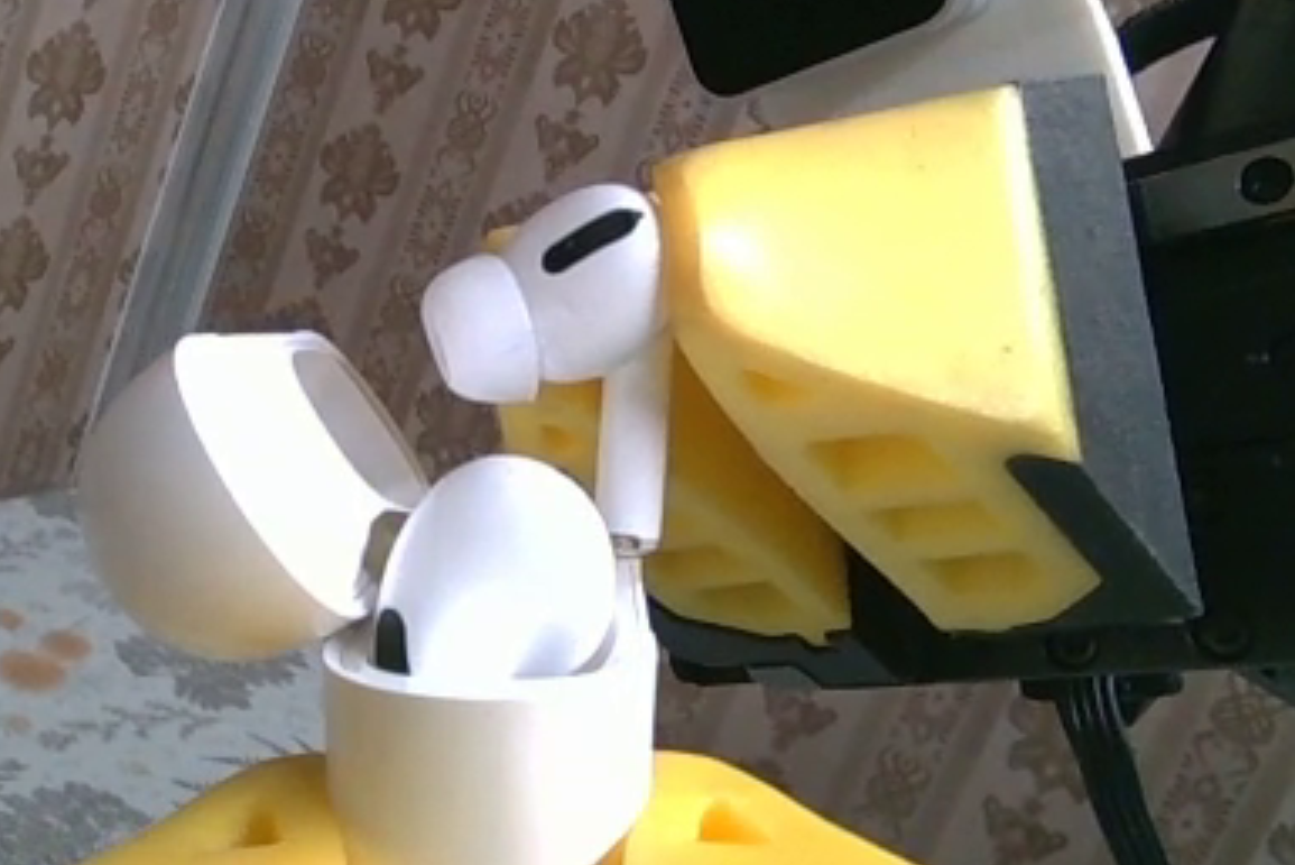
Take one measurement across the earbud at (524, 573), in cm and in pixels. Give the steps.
Real size ≈ 1.5 cm
Edge pixels: (385, 573), (613, 573)
Size in pixels = 613 - 385 = 228 px
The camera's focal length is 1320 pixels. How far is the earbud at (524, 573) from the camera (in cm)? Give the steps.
Depth = focal length * real size / size in pixels = 1320 * 1.5 / 228 = 8.7 cm
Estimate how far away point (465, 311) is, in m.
0.111
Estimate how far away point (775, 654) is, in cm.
15.8
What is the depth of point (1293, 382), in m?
0.145
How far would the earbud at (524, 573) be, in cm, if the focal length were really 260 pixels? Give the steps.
Depth = focal length * real size / size in pixels = 260 * 1.5 / 228 = 1.7 cm
